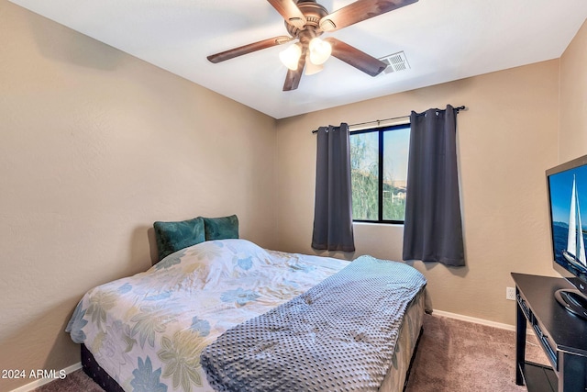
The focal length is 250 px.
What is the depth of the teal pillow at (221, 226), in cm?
269.7
